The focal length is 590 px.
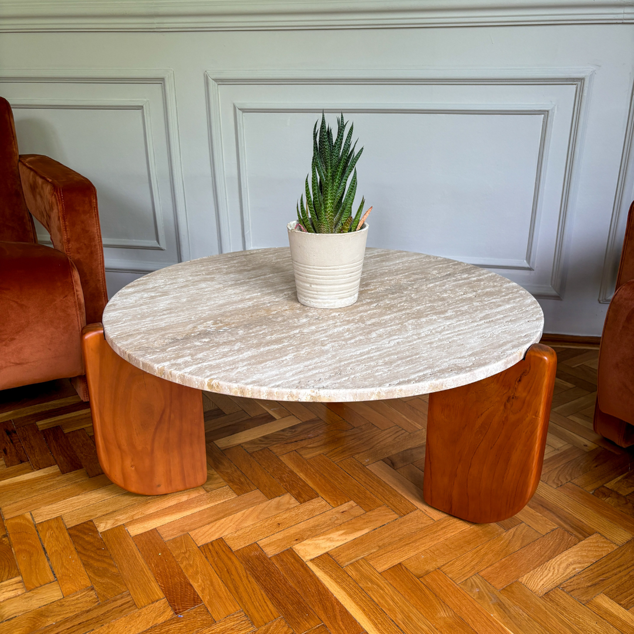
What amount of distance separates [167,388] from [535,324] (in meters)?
0.65

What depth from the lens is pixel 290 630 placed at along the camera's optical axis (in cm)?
88

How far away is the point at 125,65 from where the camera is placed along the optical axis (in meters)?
1.84

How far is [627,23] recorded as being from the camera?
5.01ft

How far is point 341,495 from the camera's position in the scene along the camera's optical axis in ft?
3.84

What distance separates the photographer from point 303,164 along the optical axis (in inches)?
72.7

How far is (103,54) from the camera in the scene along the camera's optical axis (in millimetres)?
1841

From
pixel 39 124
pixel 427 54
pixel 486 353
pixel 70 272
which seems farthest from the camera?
pixel 39 124

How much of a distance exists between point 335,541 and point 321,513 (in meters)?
0.08

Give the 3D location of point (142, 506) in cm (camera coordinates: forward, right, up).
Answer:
(114, -33, -36)

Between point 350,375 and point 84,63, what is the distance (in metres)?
1.58

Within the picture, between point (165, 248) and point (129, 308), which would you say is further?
point (165, 248)

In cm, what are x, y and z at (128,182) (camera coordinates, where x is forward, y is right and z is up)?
(198, -63, 45)

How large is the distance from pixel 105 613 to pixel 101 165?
1.49 m

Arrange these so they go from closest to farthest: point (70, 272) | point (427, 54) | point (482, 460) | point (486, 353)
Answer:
point (486, 353) < point (482, 460) < point (70, 272) < point (427, 54)

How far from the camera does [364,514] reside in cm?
112

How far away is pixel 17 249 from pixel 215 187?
0.73 meters

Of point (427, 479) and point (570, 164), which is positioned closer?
point (427, 479)

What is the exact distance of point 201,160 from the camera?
6.24 ft

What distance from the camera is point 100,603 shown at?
0.92 m

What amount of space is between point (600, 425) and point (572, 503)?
25cm

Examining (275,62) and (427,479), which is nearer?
(427,479)

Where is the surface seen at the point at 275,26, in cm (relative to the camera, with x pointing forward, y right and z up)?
(171, -12, 84)
